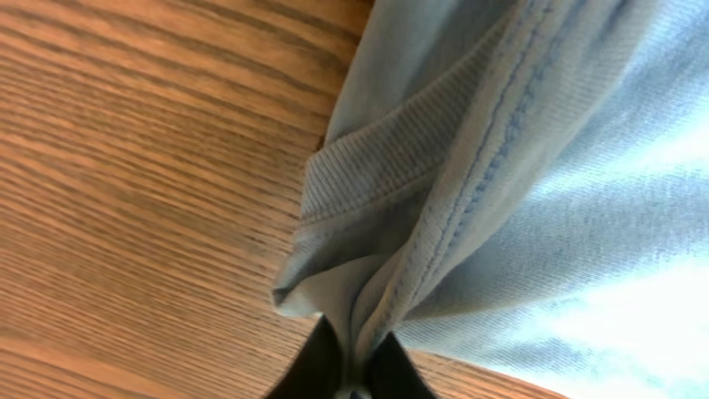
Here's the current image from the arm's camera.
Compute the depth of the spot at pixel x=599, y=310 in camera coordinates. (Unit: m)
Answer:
0.100 meters
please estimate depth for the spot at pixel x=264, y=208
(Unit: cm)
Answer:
10.9 centimeters
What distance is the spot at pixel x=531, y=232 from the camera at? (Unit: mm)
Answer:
96 millimeters
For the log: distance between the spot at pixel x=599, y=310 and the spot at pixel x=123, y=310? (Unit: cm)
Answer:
16.4 centimeters
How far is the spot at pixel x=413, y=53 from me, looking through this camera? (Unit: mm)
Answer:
85 millimeters
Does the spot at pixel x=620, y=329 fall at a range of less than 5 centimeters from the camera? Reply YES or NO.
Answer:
NO
